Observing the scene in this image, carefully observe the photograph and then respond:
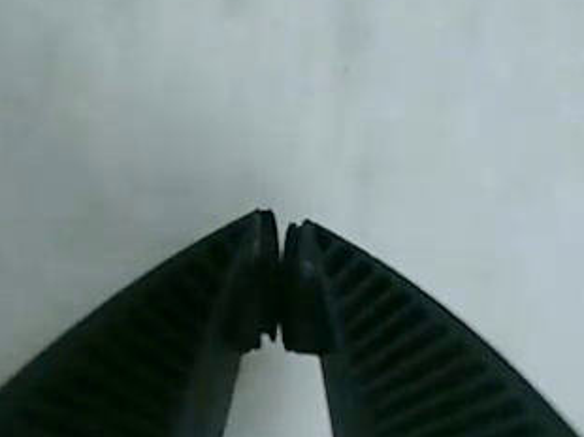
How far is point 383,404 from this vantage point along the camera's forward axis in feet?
0.32

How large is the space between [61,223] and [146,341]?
0.05m

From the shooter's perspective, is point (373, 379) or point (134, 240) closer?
point (373, 379)

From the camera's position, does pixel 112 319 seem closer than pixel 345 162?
Yes

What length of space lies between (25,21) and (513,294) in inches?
4.08

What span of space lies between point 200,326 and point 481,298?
0.07 m

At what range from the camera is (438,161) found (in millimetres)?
160

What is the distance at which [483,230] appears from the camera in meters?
0.16

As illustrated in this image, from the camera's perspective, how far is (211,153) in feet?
0.51

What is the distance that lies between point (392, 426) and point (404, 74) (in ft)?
0.27

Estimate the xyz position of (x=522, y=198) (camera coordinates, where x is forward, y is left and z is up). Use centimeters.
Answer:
(16.3, -4.5, 0.4)

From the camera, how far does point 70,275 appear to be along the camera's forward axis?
0.503ft

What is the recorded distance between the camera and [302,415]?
15.9cm

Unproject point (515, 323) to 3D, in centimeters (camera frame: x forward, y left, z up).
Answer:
(16.5, -4.3, -2.0)

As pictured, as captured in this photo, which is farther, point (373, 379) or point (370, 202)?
point (370, 202)

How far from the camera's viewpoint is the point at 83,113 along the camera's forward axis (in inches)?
5.99

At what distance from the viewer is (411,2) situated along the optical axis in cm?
15.8

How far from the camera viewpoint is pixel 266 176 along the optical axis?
0.513 ft

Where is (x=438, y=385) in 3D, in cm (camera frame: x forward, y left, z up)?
(9.9, -1.7, -1.9)

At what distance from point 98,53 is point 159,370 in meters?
0.07

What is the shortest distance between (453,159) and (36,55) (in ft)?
0.26
